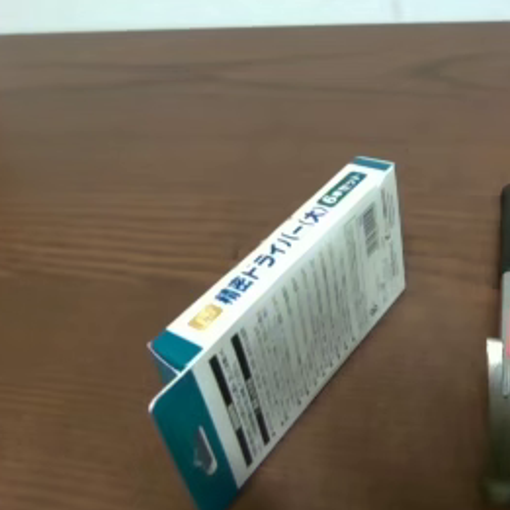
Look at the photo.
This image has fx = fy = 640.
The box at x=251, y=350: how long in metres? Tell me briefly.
Maybe 0.145m.
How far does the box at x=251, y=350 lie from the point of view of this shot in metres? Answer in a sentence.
The box at x=251, y=350 sits about 0.230m away.
